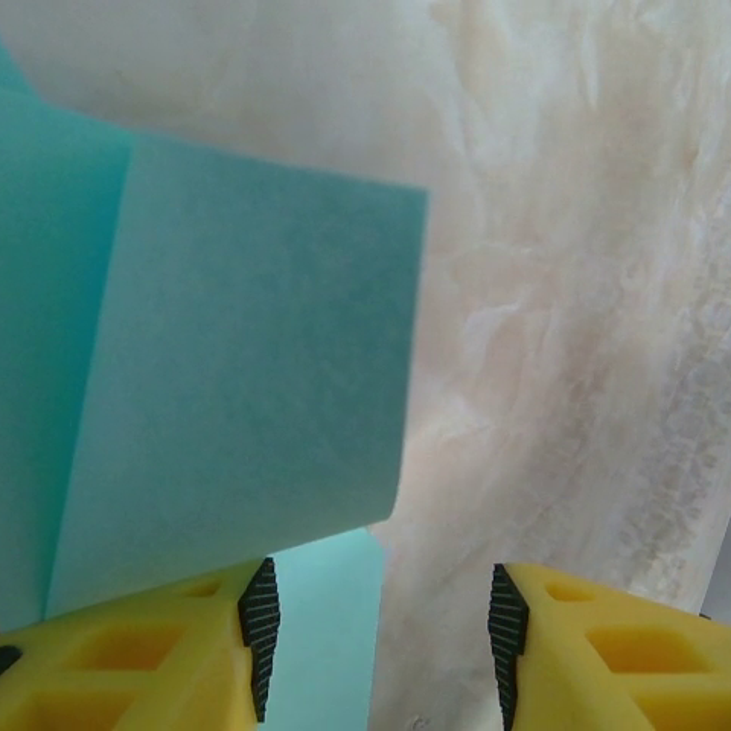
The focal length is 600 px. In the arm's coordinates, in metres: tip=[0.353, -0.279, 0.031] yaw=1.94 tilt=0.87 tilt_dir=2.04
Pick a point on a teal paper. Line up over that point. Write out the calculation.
Teal paper: at (252, 351)
Spot straight below the gripper: (314, 547)
Offset right in the picture ~ -0.011 m
Offset up in the picture ~ 0.040 m
Picture right, in the arm's axes = (cos(yaw), sin(yaw)) = (cos(1.94), sin(1.94)) = (-0.361, 0.933)
Picture up, in the arm's axes = (-sin(yaw), cos(yaw)) = (-0.933, -0.361)
Move = offset right * picture right + offset up * picture up = -0.011 * (-0.361, 0.933) + 0.040 * (-0.933, -0.361) = (-0.033, -0.025) m
Target = tip + move = (0.353, -0.279) + (-0.033, -0.025) = (0.320, -0.304) m
Distance to move = sqrt((-0.033)**2 + (-0.025)**2) = 0.041 m
Lined up already (within 0.02 m)? 0.041 >= 0.02, so no
